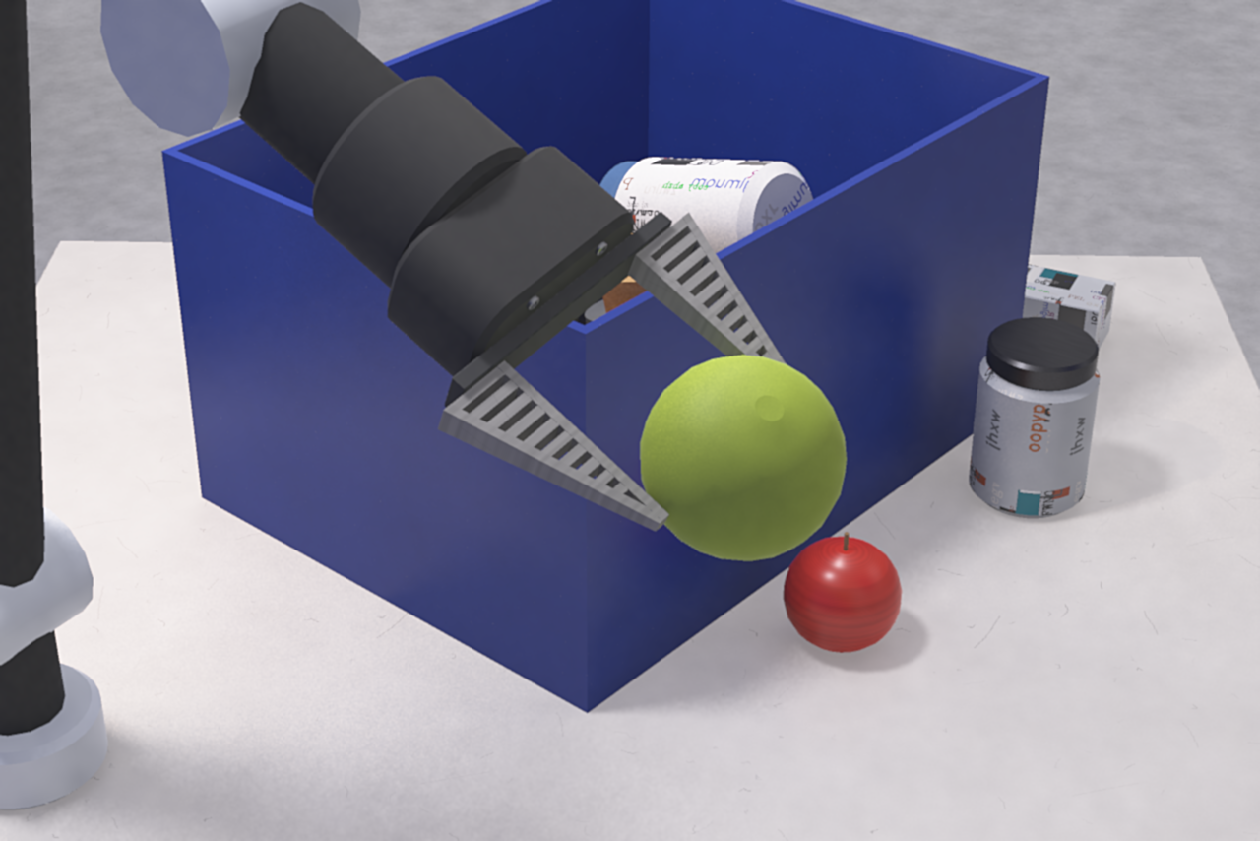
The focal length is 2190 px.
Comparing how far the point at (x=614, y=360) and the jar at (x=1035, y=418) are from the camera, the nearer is the point at (x=614, y=360).
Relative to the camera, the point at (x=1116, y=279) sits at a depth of 151 centimetres.
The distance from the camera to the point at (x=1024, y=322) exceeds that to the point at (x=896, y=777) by 18 centimetres.
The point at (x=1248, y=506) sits 127 centimetres from the camera.
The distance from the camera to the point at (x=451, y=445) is 110 centimetres.
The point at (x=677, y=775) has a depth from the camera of 107 centimetres.
